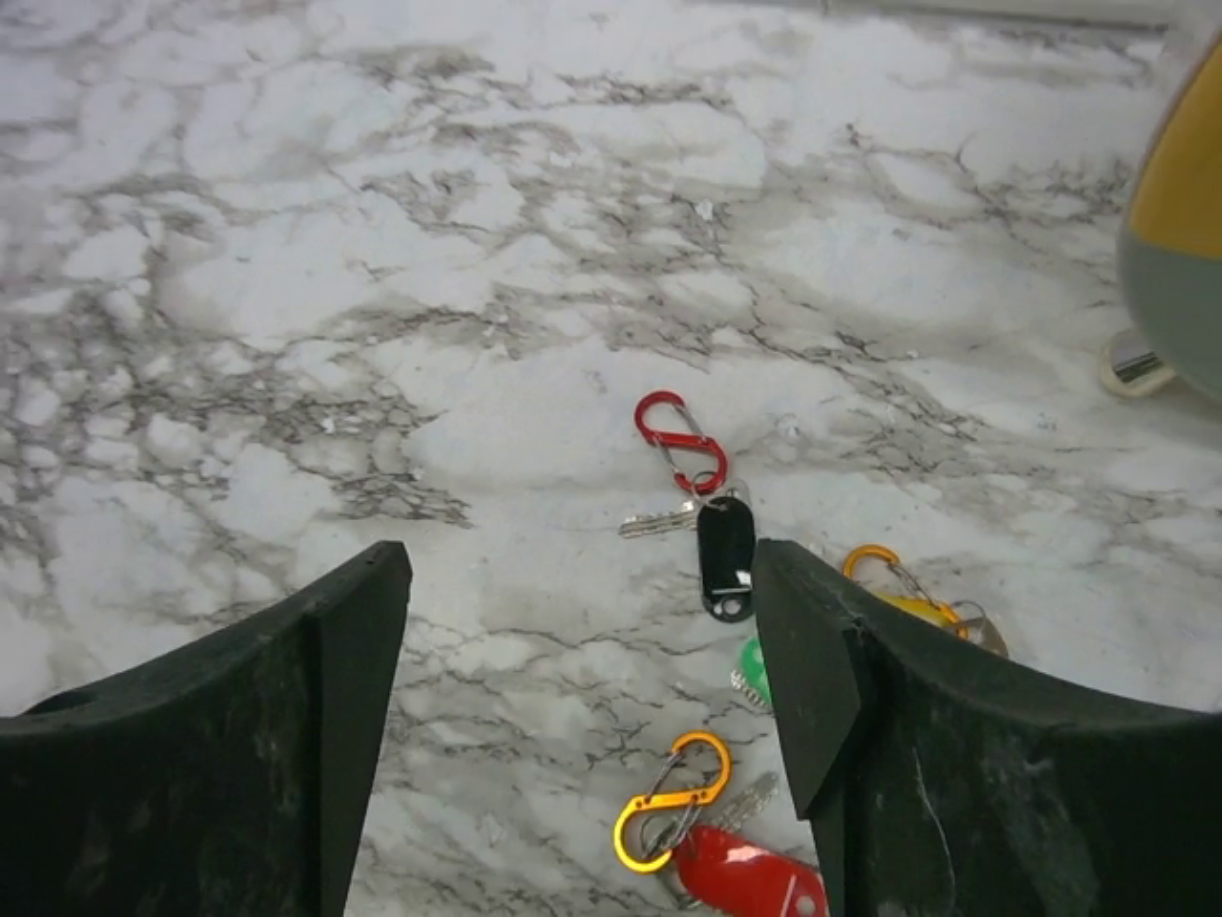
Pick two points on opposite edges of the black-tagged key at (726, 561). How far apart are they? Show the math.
Actual span ≈ 4.9 cm
Edge pixels: (726, 495), (726, 621)
Span in the image = 621 - 495 = 126 px
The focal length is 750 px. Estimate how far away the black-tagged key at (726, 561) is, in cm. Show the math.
Depth = focal length * actual span / span in the image = 750 * 4.9 / 126 = 29.2 cm
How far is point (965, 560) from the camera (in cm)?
27.4
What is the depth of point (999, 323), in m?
0.309
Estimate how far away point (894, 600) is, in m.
0.264
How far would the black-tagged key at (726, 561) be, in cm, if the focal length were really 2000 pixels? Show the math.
Depth = focal length * actual span / span in the image = 2000 * 4.9 / 126 = 77.8 cm
